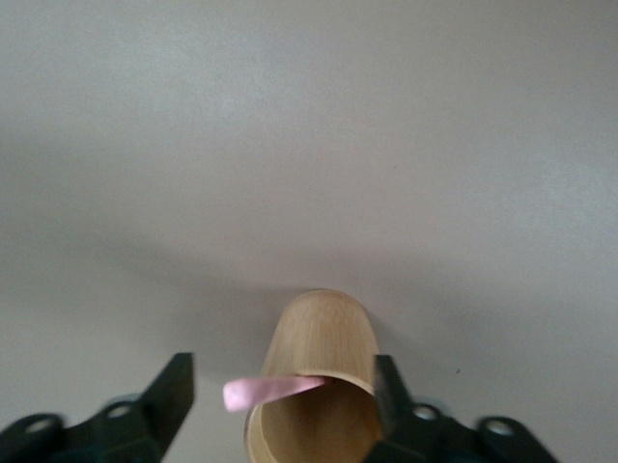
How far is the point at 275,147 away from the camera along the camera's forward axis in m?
0.290

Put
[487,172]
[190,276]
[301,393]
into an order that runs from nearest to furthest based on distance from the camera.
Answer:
[301,393]
[487,172]
[190,276]

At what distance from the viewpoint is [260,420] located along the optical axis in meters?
0.206

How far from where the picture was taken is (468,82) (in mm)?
275

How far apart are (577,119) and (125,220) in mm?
362

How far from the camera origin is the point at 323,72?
0.911 ft

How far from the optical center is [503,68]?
0.272m

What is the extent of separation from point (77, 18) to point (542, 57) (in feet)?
1.129

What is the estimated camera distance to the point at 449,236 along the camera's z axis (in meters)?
0.298

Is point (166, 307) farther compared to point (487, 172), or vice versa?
point (166, 307)

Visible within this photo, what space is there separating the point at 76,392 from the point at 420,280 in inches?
12.78

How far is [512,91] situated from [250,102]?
0.196 metres

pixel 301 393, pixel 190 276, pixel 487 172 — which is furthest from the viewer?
pixel 190 276

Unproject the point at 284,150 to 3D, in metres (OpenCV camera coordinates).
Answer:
(-0.021, -0.064, 0.290)

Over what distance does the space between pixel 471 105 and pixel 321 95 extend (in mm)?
113

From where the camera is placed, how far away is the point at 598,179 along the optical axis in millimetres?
286

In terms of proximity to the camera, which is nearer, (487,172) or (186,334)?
(487,172)

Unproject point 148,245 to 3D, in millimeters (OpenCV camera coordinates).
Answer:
(-135, 10, 309)

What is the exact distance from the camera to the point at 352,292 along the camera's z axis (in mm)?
311

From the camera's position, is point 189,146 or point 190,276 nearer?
point 189,146

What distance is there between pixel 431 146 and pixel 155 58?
21.9 centimetres

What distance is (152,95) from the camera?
0.935 feet

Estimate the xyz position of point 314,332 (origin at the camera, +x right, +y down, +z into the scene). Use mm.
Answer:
(2, 62, 233)
